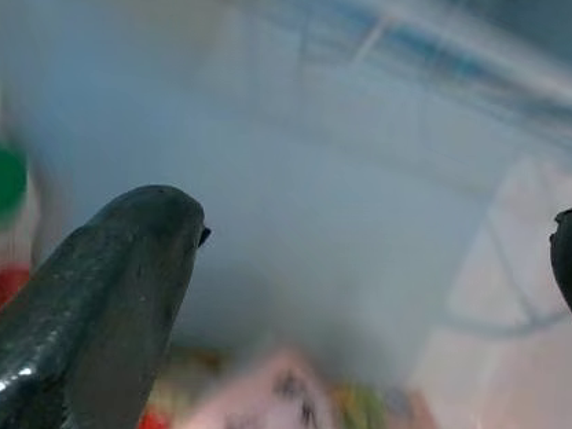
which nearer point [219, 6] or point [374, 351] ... point [219, 6]
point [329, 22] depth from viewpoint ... 23.5 centimeters
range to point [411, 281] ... 28.8 centimeters
